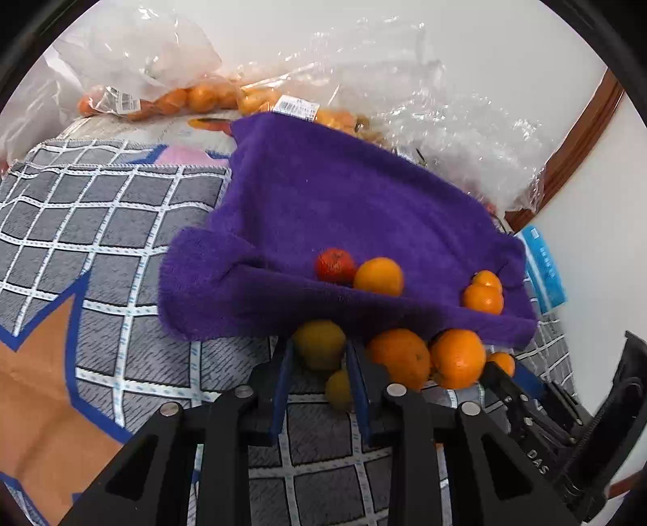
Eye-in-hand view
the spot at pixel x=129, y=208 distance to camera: 13.2 cm.
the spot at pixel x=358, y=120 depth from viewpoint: 29.5 cm.
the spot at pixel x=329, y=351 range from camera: 11.3 cm.
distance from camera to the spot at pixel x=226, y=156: 19.7 cm.
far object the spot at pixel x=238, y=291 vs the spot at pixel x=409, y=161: The spot at pixel x=409, y=161.
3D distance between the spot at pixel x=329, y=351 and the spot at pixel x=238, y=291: 4.9 cm.
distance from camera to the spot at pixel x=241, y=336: 12.2 cm.
